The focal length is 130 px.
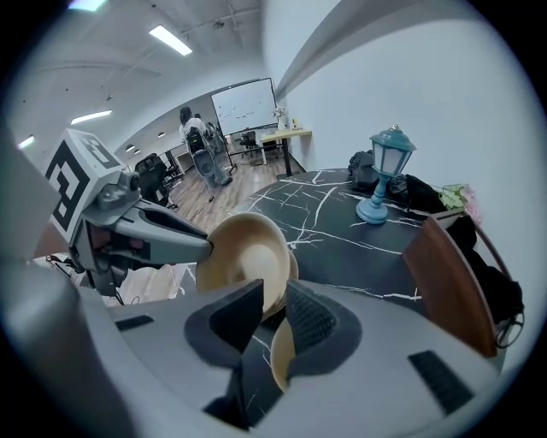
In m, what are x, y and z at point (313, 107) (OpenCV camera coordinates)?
(0.407, -1.115, 1.046)

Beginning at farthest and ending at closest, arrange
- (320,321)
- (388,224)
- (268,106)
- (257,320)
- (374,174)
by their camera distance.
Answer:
(268,106), (374,174), (388,224), (257,320), (320,321)

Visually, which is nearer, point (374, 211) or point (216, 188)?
point (374, 211)

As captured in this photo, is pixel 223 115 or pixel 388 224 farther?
pixel 223 115

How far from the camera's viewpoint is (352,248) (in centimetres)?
20.7

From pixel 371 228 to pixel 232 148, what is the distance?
13.959ft

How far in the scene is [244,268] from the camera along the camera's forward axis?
15.2 centimetres

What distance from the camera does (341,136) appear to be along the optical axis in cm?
79.7

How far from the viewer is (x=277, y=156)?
2984 millimetres

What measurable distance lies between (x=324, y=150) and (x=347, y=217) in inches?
45.07

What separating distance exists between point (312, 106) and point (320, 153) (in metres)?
0.514

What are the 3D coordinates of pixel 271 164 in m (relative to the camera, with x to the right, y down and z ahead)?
(-0.043, -1.101, 2.611)

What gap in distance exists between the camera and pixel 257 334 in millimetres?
136

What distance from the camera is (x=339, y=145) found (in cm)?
85.2

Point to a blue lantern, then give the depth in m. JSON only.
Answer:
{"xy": [383, 175], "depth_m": 0.185}

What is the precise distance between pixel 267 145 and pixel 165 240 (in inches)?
114.89

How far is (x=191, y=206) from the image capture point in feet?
6.359

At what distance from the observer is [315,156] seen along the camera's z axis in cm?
138.3
